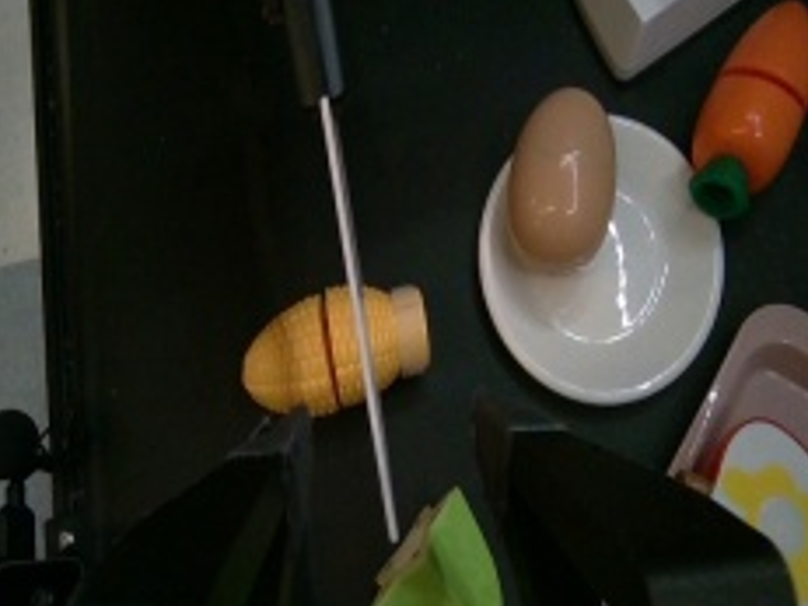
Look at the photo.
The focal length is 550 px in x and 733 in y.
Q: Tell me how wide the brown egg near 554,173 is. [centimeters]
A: That'd be about 4.0 centimeters.
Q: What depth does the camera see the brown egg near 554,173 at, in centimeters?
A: It's about 21.6 centimeters away.
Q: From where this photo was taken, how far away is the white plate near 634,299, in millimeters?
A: 237 millimeters, roughly.
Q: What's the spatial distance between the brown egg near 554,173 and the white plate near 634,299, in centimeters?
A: Close to 5.9 centimeters.
